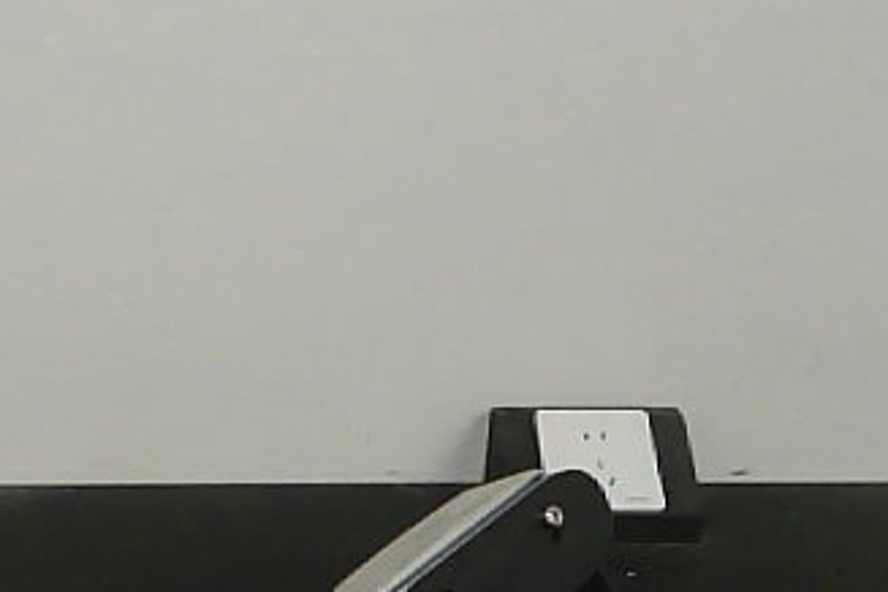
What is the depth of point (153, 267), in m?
0.99
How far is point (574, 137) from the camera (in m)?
0.95
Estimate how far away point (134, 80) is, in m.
0.93
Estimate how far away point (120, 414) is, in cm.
104.6
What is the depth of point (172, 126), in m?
0.94
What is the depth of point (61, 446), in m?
1.06
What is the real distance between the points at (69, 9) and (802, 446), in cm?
65.9
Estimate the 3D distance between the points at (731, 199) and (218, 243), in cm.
37.8
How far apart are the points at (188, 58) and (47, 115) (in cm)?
10.7
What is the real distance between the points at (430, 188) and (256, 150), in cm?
12.9
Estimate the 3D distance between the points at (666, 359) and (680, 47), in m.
0.23
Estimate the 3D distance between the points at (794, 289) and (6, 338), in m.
0.60
